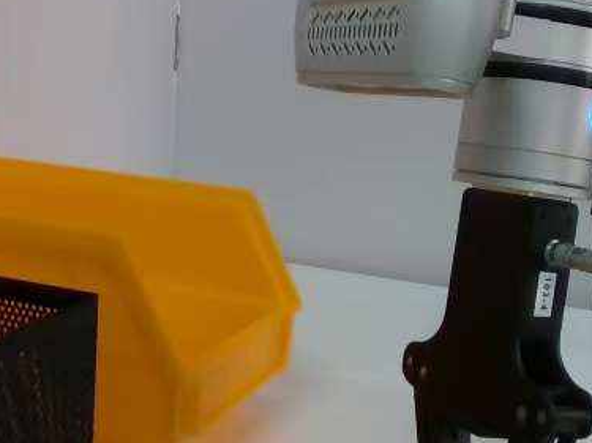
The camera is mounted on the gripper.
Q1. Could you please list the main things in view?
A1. Yellow-orange bin, black mesh container, silver and black robot arm, white surface, pale wall

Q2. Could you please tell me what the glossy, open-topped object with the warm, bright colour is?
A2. A plastic storage bin

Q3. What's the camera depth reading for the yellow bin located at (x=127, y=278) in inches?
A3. 16.5 inches

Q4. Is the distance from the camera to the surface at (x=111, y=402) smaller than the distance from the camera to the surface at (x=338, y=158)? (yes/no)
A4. Yes

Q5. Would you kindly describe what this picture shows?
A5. A yellow-orange plastic bin and a black mesh container sit near a silver and black robotic device on a white surface, with a pale wall behind.

